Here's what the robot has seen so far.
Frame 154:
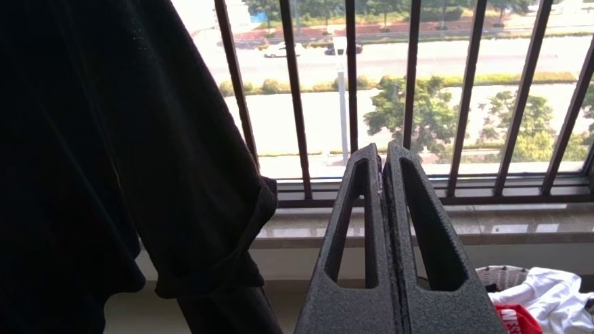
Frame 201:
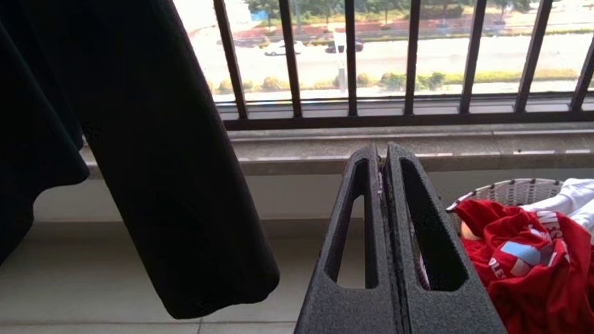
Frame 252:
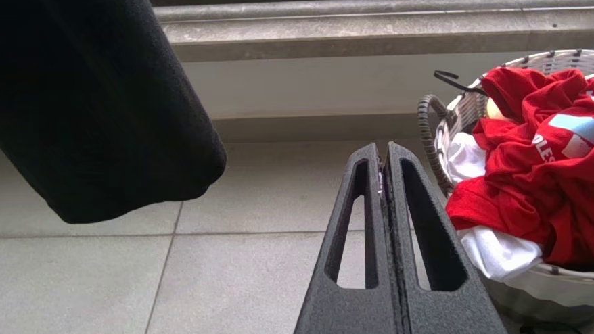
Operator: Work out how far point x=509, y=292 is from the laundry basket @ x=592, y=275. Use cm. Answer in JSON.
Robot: {"value_cm": 14.7}
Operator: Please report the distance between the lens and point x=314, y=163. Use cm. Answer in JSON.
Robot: {"value_cm": 96.3}
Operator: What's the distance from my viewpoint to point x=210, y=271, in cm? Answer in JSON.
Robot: {"value_cm": 83.0}
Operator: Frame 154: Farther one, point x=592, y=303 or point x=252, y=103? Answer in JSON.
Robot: {"value": "point x=252, y=103"}
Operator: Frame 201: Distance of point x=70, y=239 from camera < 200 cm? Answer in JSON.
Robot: {"value": true}
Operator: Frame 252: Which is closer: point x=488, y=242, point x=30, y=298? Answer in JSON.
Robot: {"value": "point x=488, y=242"}
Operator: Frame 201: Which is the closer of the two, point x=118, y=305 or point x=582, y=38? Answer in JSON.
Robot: {"value": "point x=582, y=38"}
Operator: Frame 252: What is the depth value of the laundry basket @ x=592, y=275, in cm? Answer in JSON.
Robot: {"value_cm": 39.6}
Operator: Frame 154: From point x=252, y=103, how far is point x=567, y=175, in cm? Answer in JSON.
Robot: {"value_cm": 85.8}
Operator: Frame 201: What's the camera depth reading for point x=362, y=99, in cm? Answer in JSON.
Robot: {"value_cm": 101.7}
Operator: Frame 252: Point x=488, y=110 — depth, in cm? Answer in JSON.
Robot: {"value_cm": 56.0}
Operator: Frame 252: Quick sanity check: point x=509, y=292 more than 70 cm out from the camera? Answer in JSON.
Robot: {"value": false}
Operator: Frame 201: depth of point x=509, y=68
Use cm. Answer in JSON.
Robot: {"value_cm": 93.1}
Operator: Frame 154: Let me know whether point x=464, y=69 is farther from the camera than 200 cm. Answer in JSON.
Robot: {"value": false}
